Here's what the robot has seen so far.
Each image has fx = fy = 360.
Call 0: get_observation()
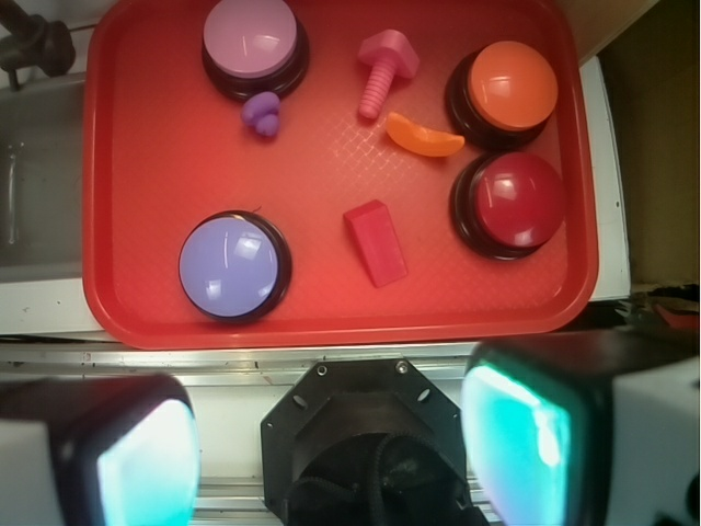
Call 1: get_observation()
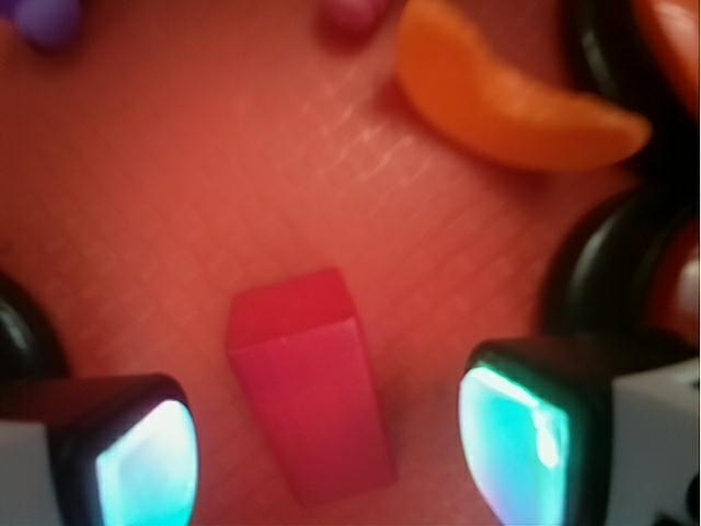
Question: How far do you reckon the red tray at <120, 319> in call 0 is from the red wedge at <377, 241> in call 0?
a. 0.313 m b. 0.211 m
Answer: b

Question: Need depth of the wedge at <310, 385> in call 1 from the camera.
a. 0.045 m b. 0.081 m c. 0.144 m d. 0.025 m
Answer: b

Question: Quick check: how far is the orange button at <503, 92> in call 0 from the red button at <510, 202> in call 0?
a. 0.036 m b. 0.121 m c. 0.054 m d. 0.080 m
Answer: d

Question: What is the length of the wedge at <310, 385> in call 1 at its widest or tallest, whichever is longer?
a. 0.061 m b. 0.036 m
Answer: a

